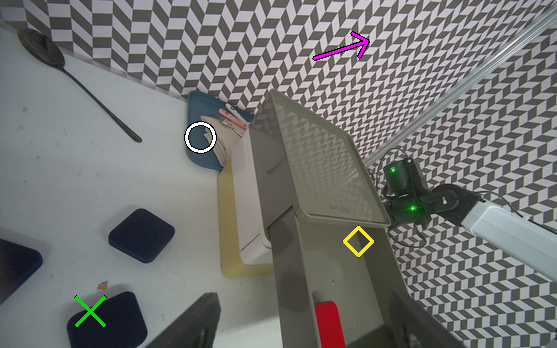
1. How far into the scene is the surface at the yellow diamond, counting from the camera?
I'd estimate 35.7 centimetres.
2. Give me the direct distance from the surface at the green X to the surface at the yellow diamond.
I get 37.1 centimetres.
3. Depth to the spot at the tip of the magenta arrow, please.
Somewhere near 49.0 centimetres.
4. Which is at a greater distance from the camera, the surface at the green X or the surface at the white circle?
The surface at the white circle, I'd say.
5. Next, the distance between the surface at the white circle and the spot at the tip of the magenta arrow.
Close to 46.1 centimetres.
